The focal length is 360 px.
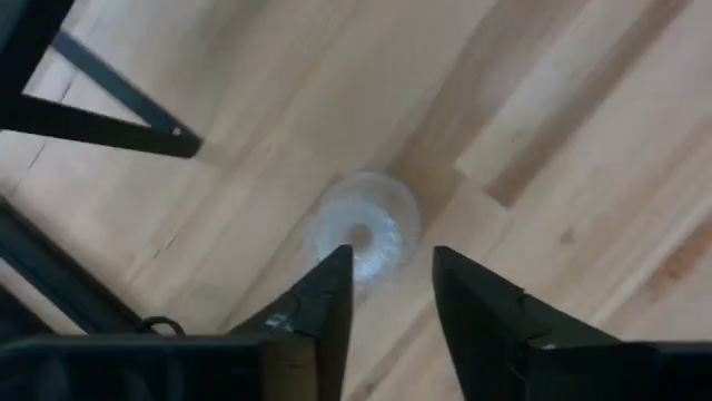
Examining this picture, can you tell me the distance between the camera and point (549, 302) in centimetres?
22.1

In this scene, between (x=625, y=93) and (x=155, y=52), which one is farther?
(x=155, y=52)

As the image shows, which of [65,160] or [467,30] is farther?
[65,160]

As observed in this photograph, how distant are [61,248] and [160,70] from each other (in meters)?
0.148

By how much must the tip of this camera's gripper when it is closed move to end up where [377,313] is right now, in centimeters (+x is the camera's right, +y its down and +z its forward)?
(0.2, 5.2, 12.5)

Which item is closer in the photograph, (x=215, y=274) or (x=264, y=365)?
(x=264, y=365)

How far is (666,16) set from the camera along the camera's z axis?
20.2 cm

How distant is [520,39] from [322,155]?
138 millimetres

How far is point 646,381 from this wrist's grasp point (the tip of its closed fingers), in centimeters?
7.6

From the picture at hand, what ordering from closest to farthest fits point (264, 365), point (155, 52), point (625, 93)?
1. point (264, 365)
2. point (625, 93)
3. point (155, 52)

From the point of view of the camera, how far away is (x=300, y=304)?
68mm

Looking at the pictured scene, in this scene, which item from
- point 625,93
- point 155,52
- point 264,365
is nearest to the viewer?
point 264,365

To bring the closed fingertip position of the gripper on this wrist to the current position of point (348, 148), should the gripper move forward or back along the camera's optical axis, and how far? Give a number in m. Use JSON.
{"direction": "forward", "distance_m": 0.119}

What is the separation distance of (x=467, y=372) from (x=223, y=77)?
0.227 m

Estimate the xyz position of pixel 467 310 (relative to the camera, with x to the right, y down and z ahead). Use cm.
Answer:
(2.3, 2.2, 7.5)

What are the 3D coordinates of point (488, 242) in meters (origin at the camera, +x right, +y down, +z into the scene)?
(0.081, 0.023, 0.223)

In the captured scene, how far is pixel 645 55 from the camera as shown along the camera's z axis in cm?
20.5

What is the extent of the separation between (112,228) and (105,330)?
0.070m

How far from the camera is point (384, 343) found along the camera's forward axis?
0.236 meters

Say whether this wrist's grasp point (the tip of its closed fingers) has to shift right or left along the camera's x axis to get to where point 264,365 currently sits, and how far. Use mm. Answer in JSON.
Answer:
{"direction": "left", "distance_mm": 20}

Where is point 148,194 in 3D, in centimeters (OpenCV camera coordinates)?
(-14.5, -0.7, 24.7)

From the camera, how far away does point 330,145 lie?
23.0cm

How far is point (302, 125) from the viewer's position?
23.1cm

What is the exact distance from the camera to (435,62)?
0.219 m

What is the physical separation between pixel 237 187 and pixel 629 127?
0.797 feet

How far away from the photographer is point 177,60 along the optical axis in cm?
23.8

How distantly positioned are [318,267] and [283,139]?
162mm
